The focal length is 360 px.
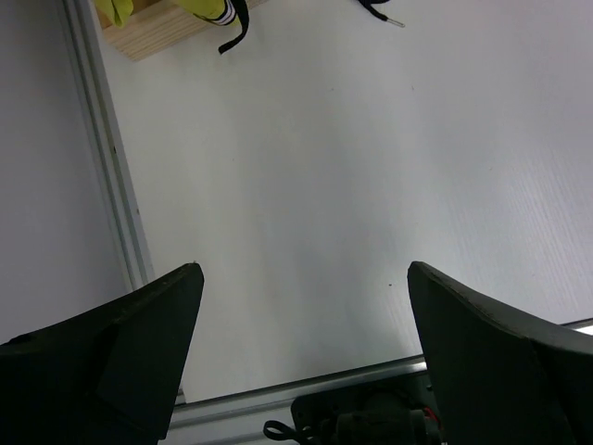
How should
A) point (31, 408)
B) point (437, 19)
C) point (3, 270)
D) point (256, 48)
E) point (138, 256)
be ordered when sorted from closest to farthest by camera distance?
point (31, 408) < point (3, 270) < point (437, 19) < point (256, 48) < point (138, 256)

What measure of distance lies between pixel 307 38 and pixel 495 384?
0.41 meters

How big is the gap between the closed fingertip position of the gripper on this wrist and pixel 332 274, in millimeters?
254

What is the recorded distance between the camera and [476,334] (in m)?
0.09

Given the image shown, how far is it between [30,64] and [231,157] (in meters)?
0.27

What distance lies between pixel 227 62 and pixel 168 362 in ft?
1.29

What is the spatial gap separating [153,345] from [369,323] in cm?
31.7

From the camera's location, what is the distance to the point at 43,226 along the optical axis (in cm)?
39.3

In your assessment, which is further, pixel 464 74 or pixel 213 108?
pixel 213 108

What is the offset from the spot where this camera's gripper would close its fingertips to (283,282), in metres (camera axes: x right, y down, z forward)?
(-0.022, 0.048, 0.260)

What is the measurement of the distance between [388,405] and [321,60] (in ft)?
1.19

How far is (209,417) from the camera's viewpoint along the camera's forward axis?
1.381 ft

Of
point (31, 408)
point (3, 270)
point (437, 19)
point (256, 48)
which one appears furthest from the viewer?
point (256, 48)

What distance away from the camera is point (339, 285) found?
1.301 ft

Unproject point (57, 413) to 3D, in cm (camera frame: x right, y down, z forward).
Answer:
(-4.5, 3.5, 6.6)

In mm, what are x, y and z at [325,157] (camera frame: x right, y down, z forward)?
(27, -73, 401)

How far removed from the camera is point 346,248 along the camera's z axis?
1.297 feet

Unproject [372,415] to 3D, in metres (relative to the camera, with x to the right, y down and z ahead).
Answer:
(0.056, 0.149, 0.279)

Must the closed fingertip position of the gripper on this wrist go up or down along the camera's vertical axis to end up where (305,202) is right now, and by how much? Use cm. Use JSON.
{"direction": "up", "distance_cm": 4.2}

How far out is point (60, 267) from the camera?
0.40 metres

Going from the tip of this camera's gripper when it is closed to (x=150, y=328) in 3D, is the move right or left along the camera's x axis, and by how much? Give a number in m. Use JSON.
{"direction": "left", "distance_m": 0.043}

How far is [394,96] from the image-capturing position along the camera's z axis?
0.39 m

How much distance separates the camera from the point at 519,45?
36.1 cm

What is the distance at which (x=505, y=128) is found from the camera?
36.3 cm

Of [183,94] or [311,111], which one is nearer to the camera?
[311,111]

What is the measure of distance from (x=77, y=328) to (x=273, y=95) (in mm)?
374

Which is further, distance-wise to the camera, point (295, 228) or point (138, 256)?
point (138, 256)
